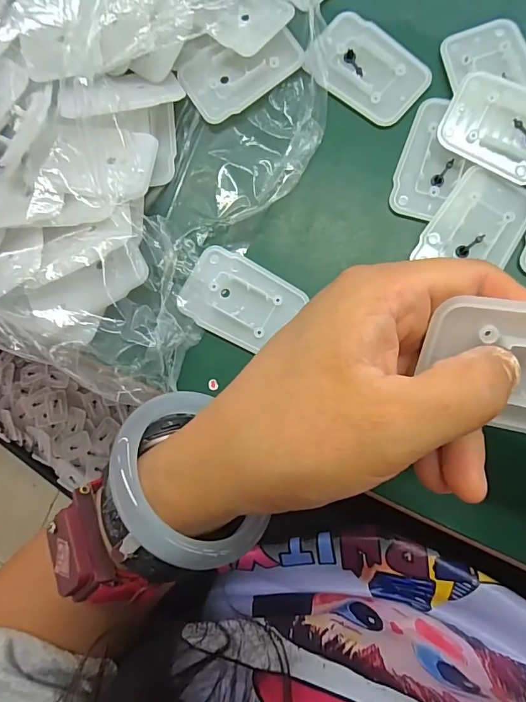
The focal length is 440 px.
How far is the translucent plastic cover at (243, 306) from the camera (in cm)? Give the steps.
Endpoints: (195, 263), (290, 320)
Actual size ≈ 6.2 cm
Size in pixels = √((290 - 195)² + (320 - 263)²) = 111 px
Distance = focal length · actual size / size in pixels = 440 · 6.2 / 111 = 24.6 cm
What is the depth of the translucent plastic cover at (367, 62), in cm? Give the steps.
Endpoints: (320, 34), (410, 107)
Actual size ≈ 6.6 cm
Size in pixels = √((410 - 320)² + (107 - 34)²) = 116 px
Distance = focal length · actual size / size in pixels = 440 · 6.6 / 116 = 25.0 cm
